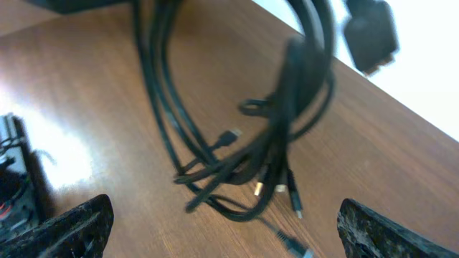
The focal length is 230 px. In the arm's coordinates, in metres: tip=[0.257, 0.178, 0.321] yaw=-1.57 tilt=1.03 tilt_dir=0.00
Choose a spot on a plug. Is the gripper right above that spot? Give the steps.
Plug: pixel (370, 35)
Going straight down, the gripper lands: below the image
Gap right in the image ≈ 0.051 m
Gap up in the image ≈ 0.051 m
Image right, in the arm's axes = (cos(yaw), sin(yaw)) = (cos(-1.57), sin(-1.57)) = (0.001, -1.000)
Image up, in the arm's axes = (-sin(yaw), cos(yaw)) = (1.000, 0.001)
Move = gap right * image right + gap up * image up = 0.051 * (0.001, -1.000) + 0.051 * (1.000, 0.001) = (0.051, -0.051) m
Target = tip + move = (0.257, 0.178) + (0.051, -0.051) = (0.308, 0.127) m
Length of the move = sqrt(0.051^2 + (-0.051)^2) = 0.072 m
Lined up (within 0.02 m)? 0.072 >= 0.02, so no
